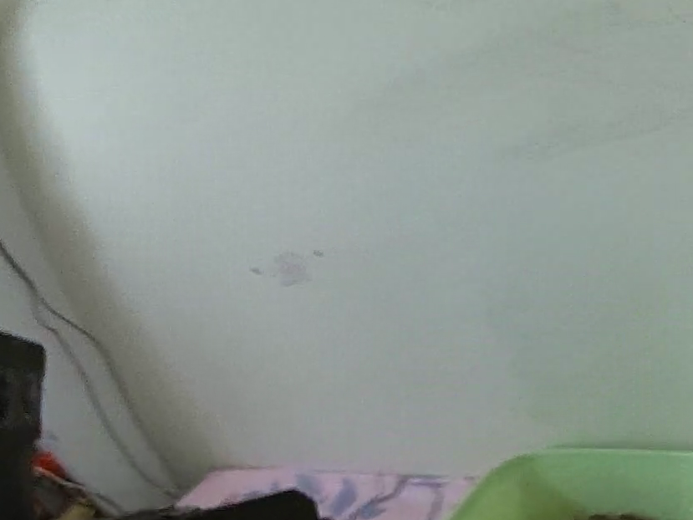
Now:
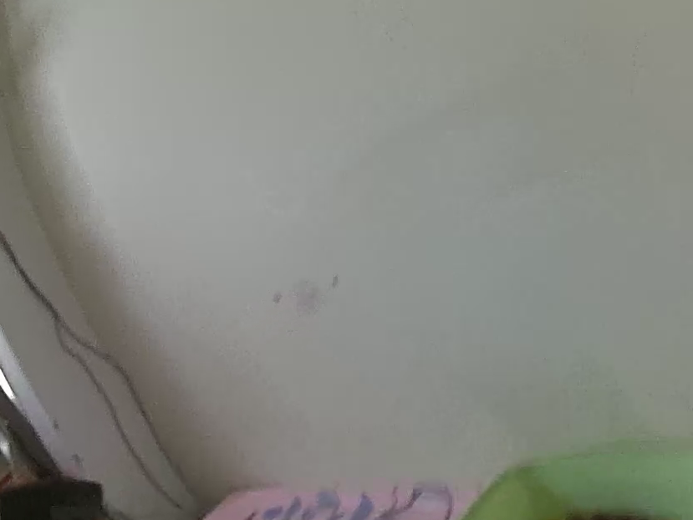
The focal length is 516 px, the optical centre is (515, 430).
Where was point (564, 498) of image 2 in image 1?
[567, 496]
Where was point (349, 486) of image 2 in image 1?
[332, 470]
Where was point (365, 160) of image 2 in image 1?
[361, 120]
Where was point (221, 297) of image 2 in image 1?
[201, 267]
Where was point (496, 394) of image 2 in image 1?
[495, 380]
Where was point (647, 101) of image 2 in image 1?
[685, 67]
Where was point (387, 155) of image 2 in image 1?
[385, 114]
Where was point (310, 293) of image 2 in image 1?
[295, 265]
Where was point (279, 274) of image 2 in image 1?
[262, 244]
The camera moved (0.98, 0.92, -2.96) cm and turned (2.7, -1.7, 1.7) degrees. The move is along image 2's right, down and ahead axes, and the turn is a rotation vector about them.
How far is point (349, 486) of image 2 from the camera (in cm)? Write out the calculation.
Same point in image 1: (332, 470)
Lens distortion: too large to triangulate
Depth by eye ≈ 53.6 cm
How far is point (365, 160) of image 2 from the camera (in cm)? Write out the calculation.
Same point in image 1: (361, 120)
Lens distortion: too large to triangulate
Depth by eye ≈ 28.8 cm
